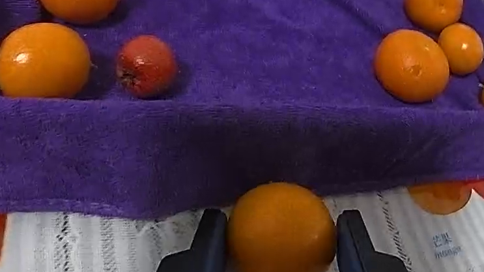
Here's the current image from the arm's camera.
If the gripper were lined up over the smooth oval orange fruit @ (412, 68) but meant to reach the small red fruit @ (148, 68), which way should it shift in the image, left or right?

left

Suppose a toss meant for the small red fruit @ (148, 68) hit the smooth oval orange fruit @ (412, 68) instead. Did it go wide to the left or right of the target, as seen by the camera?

right

